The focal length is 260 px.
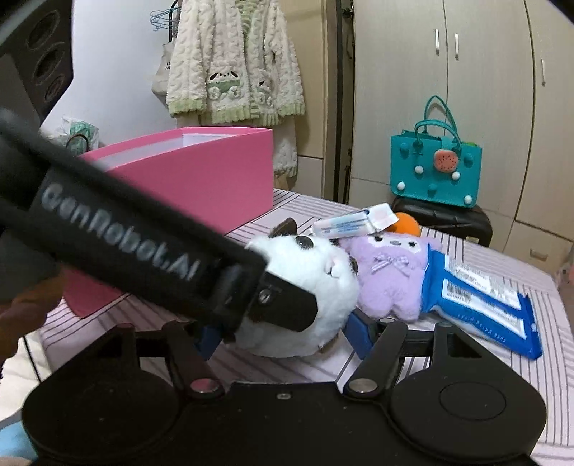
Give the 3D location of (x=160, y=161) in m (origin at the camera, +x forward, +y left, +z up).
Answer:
(0.202, 0.104, 0.075)

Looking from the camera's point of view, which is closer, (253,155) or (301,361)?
(301,361)

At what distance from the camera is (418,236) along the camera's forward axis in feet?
0.82

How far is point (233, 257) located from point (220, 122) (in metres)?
0.93

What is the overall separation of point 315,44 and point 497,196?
971 millimetres

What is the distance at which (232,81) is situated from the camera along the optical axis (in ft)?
2.61

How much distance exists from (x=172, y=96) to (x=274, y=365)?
0.87 m

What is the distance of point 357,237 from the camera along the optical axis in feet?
0.79

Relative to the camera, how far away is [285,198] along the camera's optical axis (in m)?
0.41

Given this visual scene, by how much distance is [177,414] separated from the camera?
4.4 cm

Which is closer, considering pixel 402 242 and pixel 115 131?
pixel 402 242

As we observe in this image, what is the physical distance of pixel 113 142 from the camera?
3.579 ft

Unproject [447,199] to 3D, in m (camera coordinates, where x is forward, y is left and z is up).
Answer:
(0.717, -0.518, 0.155)

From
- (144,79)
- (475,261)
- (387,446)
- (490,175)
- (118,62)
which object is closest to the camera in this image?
(387,446)

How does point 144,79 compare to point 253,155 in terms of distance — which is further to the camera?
point 144,79

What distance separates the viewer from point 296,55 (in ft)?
3.21

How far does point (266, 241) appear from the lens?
0.13 metres

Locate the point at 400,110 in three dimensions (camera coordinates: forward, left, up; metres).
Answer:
(0.804, -0.425, 0.502)

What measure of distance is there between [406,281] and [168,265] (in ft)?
0.59

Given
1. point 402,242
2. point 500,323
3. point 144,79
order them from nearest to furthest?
point 500,323 → point 402,242 → point 144,79

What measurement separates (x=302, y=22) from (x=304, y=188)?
839 millimetres

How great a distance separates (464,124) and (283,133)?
2.526 feet

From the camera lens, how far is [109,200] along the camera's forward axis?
39 millimetres
